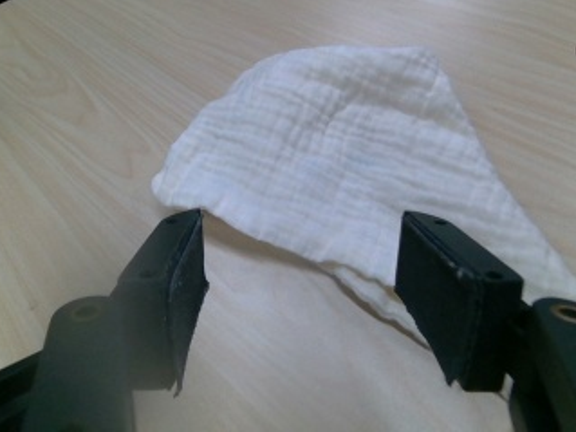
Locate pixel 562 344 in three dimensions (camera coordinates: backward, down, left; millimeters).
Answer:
(-60, 19, -41)

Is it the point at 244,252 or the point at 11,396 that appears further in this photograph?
the point at 244,252

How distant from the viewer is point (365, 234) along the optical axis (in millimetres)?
196

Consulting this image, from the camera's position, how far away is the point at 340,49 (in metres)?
0.225

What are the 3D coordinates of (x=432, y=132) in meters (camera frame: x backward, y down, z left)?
(-0.213, -0.044, -0.077)

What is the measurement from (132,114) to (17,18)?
26.1 centimetres

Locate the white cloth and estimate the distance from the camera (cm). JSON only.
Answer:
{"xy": [345, 169], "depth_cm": 21.7}

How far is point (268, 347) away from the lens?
0.177m

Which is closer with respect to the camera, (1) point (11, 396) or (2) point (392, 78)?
(1) point (11, 396)

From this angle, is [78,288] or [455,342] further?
[78,288]

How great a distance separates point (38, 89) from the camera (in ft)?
1.058

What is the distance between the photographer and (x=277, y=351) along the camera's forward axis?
0.578 ft

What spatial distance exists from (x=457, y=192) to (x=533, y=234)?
3.7 centimetres

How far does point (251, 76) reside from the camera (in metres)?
0.242

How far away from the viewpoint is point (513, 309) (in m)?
0.071

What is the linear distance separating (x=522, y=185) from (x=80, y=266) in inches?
9.66

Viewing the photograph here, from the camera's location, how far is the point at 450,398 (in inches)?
6.28

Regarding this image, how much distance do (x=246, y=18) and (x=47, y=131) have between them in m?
0.193
